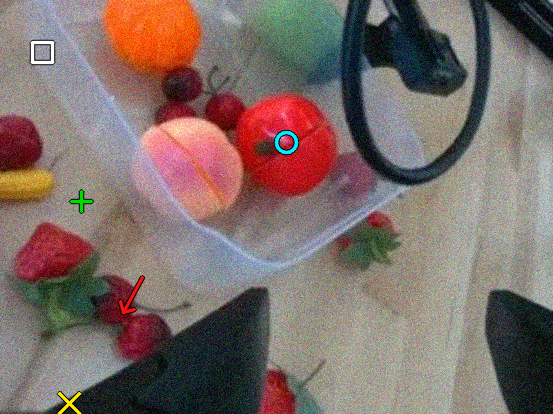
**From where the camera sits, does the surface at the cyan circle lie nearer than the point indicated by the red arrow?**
No.

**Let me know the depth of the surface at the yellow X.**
0.064 m from the camera.

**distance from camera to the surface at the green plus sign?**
Roughly 0.267 m.

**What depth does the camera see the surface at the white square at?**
0.273 m, roughly.

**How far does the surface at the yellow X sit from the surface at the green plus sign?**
Straight line: 0.217 m.

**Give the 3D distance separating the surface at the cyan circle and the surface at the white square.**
Straight line: 0.131 m.

